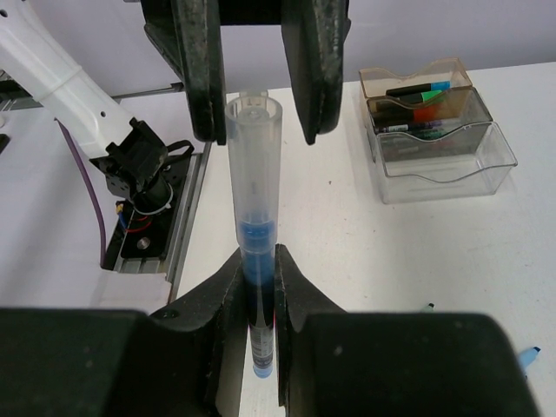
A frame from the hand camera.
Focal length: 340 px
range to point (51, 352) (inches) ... 1.3
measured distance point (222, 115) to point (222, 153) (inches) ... 21.4
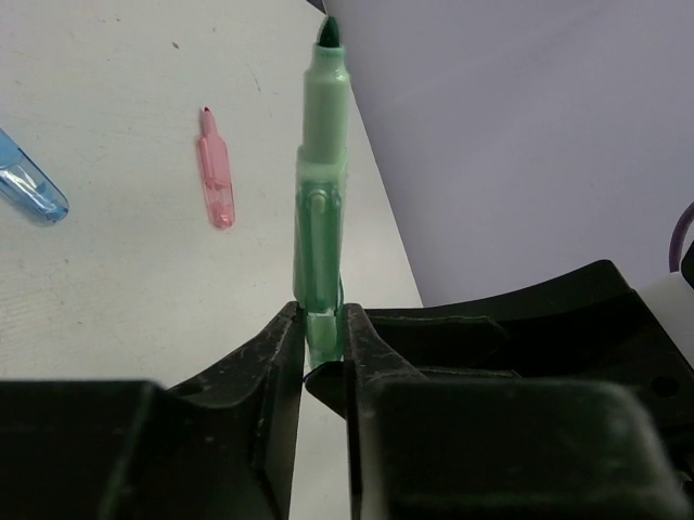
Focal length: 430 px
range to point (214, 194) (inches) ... 14.6
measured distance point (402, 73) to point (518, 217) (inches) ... 12.6
